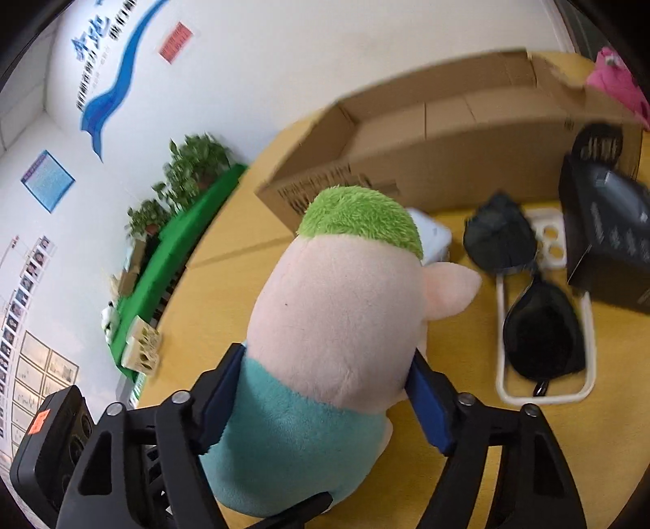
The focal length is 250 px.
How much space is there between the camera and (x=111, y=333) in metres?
1.036

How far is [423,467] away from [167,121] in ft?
5.478

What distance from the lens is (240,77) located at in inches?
30.66

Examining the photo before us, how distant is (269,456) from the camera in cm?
7.7

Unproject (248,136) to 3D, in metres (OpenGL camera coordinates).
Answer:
(-0.372, 0.725, -1.070)

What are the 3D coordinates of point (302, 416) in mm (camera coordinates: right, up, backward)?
(-7, -50, -81)

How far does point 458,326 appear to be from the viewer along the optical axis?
0.160 meters

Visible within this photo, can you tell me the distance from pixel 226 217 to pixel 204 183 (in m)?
0.717

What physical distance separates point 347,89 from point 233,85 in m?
0.513

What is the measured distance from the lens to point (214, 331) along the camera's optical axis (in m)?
0.347

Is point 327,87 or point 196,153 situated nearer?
point 327,87

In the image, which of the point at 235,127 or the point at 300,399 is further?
the point at 235,127

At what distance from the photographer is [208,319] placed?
14.92 inches

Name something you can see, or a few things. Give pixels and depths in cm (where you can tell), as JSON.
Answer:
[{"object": "sunglasses", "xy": [524, 293]}, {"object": "cardboard box", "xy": [439, 134], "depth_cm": 15.5}]

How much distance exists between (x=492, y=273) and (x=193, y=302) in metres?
0.494

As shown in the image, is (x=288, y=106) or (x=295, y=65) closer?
(x=295, y=65)

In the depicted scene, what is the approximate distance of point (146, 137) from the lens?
1132 mm

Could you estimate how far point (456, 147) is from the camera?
0.517 ft
